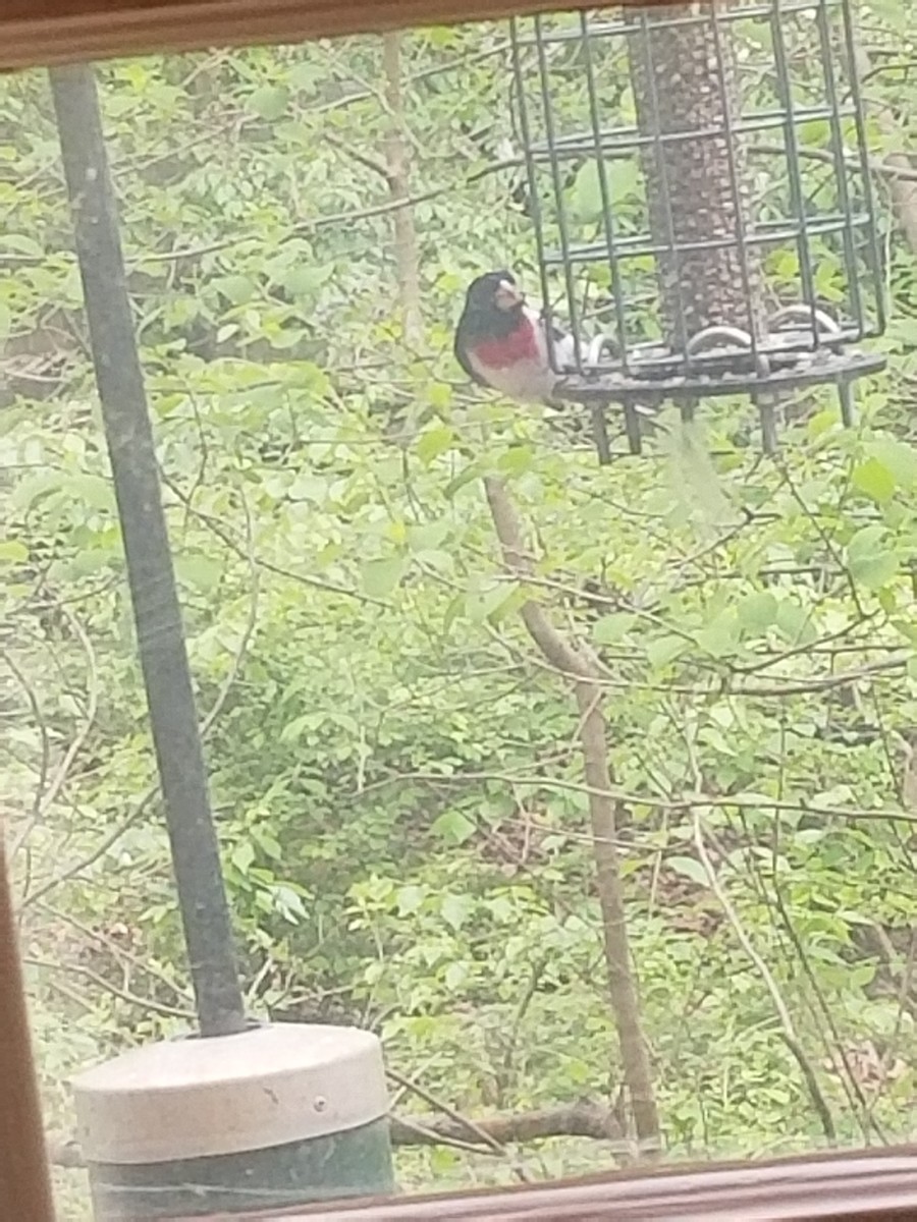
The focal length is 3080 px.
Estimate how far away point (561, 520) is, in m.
2.15
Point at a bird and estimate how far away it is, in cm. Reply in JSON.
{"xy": [508, 341], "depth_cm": 212.4}
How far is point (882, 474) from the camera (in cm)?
216.2
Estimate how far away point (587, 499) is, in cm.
215.4
